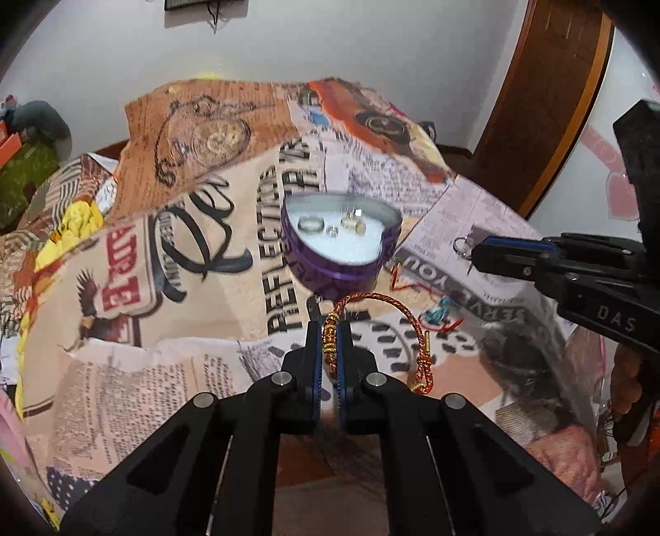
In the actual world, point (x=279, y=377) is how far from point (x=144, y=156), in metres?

About 0.560m.

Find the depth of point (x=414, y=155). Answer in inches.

About 22.8in.

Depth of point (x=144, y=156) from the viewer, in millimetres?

About 393mm.

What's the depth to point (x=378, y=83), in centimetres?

About 126.1cm.

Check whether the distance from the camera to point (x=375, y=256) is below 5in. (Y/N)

N.

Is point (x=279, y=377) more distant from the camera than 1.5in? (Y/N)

Y.

